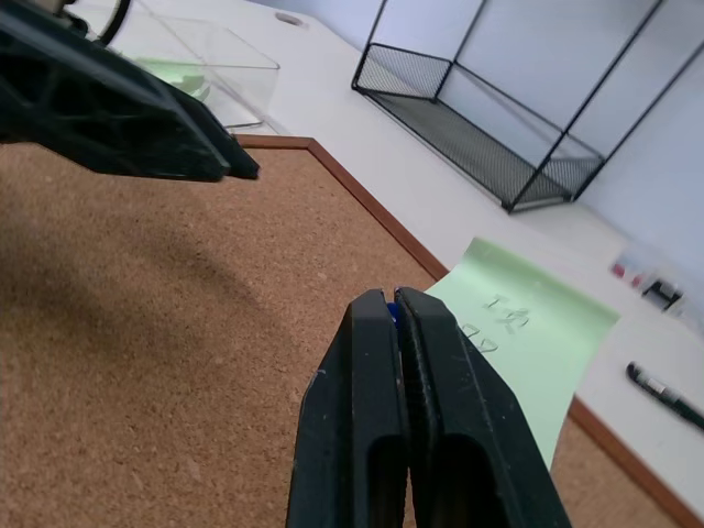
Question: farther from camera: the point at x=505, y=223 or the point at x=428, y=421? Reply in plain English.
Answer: It would be the point at x=505, y=223.

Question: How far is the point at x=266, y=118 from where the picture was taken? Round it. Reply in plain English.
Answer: Its depth is about 0.41 metres.

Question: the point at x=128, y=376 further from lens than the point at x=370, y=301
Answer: yep

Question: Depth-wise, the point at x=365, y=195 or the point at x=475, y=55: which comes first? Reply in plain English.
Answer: The point at x=365, y=195, I think.

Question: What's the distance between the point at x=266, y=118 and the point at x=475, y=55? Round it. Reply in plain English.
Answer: Roughly 0.40 metres in a straight line.

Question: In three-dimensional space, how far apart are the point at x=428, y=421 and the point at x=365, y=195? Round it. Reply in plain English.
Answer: Roughly 0.29 metres in a straight line.

